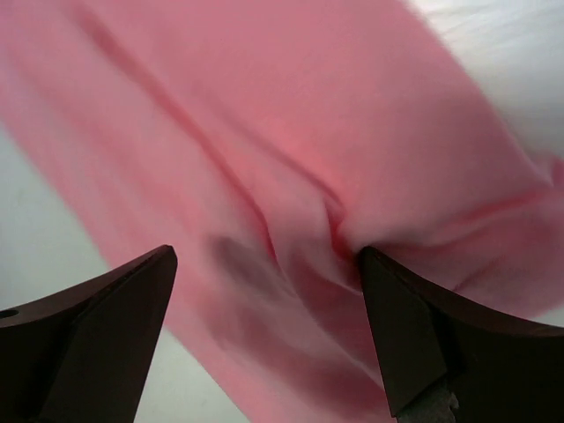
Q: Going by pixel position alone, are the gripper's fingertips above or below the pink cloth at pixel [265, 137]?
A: In the picture, the gripper's fingertips are below the pink cloth at pixel [265, 137].
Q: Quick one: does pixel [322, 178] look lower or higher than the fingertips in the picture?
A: Pixel [322, 178] is higher in the picture.
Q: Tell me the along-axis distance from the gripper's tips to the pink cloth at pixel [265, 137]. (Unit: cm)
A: Still 3.3 centimetres.
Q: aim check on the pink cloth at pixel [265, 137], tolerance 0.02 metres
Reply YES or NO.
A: NO
